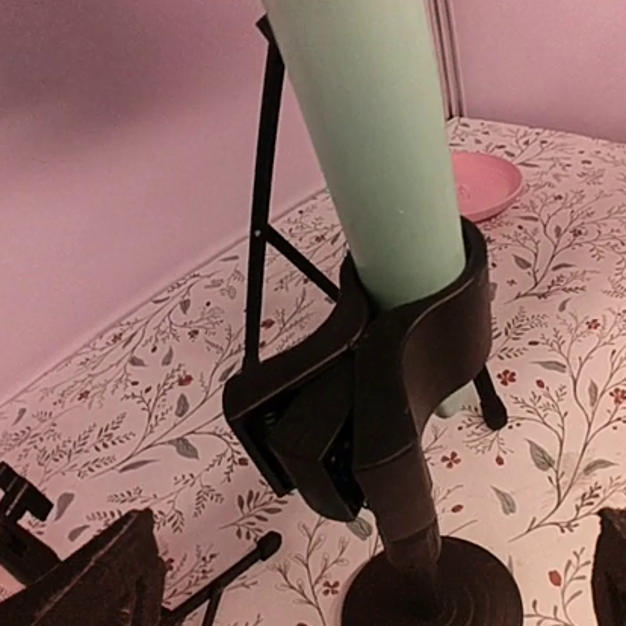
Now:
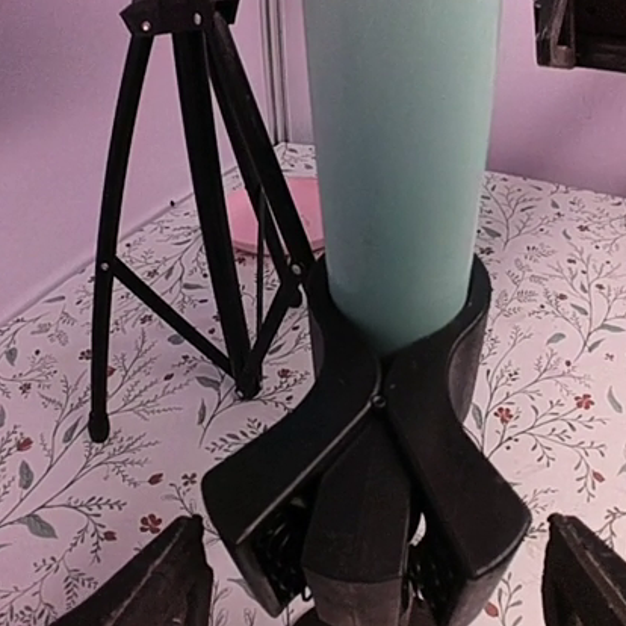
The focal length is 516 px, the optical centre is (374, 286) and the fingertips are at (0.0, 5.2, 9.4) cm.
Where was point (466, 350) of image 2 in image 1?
[443, 313]
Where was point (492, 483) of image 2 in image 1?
[399, 413]
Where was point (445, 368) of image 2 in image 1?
[408, 326]
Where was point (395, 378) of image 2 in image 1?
[371, 330]
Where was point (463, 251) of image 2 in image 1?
[448, 225]
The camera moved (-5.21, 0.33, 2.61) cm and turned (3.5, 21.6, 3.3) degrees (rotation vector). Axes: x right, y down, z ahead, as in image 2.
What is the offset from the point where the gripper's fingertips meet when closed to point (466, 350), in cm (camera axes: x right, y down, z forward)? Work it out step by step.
In image 1: (443, 313)
Lens distortion: small
Corrected for the turn = (443, 313) rotated by (-3.5, -21.6, -3.3) degrees = (248, 348)
Disparity in x = 248 - 466 = -218 px
Pixels from centre = 248 - 374 = -126 px
Depth = (focal length · move right - pixels from centre · move ahead) / disparity = (516 · (-5.21) - (-126) · 2.61) / (-218) = (-2688.36 - (-328.86)) / (-218) = -2359.5 / (-218) = 10.8 cm
Right of the camera = (x - centre x) · depth / focal length = (466 - 374) · 10.8 / 516 = 1.9 cm
Down from the camera = (y - centre y) · depth / focal length = (350 - 286) · 10.8 / 516 = 1.3 cm
From the fingertips = (right, down, depth) - fingertips = (1.9, 1.3, 10.8) - (0.0, 5.2, 9.4) = (1.9, -3.9, 1.4) cm
Would closing now pinch that exact spot? no
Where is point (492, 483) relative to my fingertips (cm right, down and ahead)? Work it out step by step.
In image 1: (399, 413)
Lens distortion: noticeable, but triangulation still works here
Corrected for the turn = (399, 413) rotated by (-3.5, -21.6, -3.3) degrees = (206, 459)
Disparity in x = 206 - 492 = -286 px
Pixels from centre = 206 - 374 = -168 px
Depth = (focal length · move right - pixels from centre · move ahead) / disparity = (516 · (-5.21) - (-168) · 2.61) / (-286) = (-2688.36 - (-438.48)) / (-286) = -2249.88 / (-286) = 7.9 cm
Right of the camera ≈ 1.9 cm
Down from the camera ≈ 3.2 cm
From the fingertips = (right, down, depth) - fingertips = (1.9, 3.2, 7.9) - (0.0, 5.2, 9.4) = (1.9, -2.0, -1.5) cm
Would closing now pinch that exact spot? no
